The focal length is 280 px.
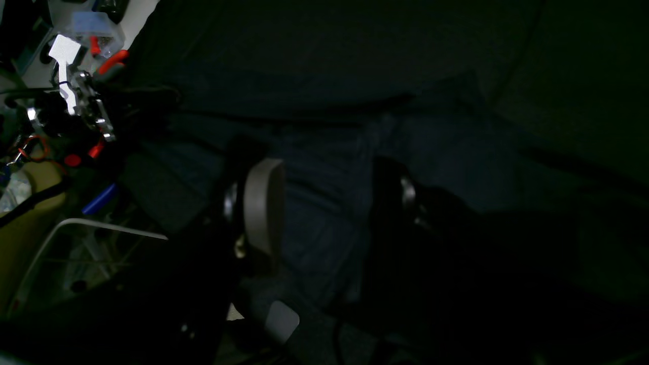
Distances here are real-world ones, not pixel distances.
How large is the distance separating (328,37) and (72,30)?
67.0cm

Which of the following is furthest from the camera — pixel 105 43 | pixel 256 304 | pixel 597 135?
pixel 105 43

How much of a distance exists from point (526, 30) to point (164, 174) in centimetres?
43.3

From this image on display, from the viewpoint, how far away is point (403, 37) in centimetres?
27.9

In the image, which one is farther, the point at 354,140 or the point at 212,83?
the point at 212,83

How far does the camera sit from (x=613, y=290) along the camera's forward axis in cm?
17.3

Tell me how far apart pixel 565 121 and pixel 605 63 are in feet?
0.178

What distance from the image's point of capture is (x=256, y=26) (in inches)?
14.85

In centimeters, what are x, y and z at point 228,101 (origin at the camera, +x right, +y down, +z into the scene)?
(-12.5, -10.6, 36.2)

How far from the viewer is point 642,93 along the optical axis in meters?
0.191

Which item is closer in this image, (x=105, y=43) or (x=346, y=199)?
(x=346, y=199)

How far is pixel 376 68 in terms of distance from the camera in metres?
0.283

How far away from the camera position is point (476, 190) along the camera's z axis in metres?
0.215

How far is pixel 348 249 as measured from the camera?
0.246 m

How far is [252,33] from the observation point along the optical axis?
0.377m

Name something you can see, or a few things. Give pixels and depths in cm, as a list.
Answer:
- t-shirt [325, 167]: 27.7 cm

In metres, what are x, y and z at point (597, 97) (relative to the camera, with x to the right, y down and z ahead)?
(0.201, -0.063, 0.202)

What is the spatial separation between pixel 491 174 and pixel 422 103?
0.086m
